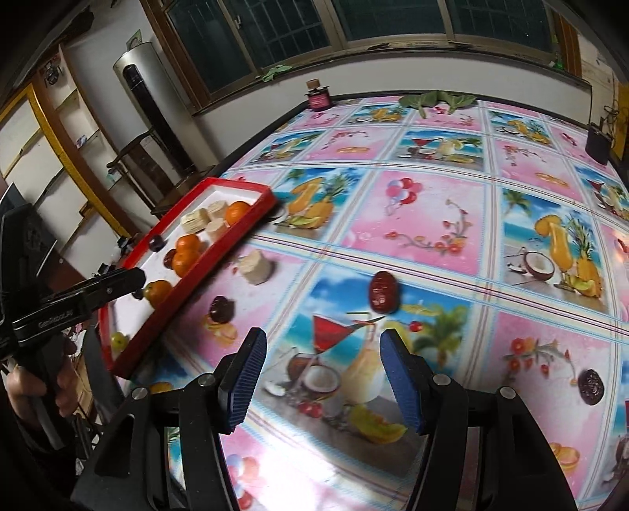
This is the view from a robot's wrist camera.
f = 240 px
For the dark fruit at (221, 307) versus the wrinkled red date at (383, 286), closer to the camera is the wrinkled red date.
The wrinkled red date at (383, 286) is roughly two centimetres across.
Measured point to point, the wrinkled red date at (383, 286) and the dark fruit at (221, 307) are fourteen centimetres apart.
